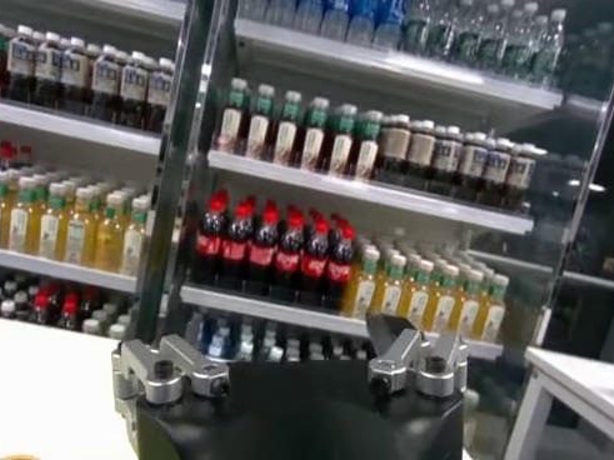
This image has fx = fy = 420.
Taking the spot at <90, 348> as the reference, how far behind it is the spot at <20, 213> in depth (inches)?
19.1 inches.
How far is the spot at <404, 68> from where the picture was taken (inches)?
41.1 inches.
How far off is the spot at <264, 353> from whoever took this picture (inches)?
44.0 inches.
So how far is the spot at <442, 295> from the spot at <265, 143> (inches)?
24.3 inches.
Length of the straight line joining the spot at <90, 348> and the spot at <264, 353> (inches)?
26.1 inches.
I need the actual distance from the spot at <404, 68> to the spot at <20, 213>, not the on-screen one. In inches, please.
40.4 inches.
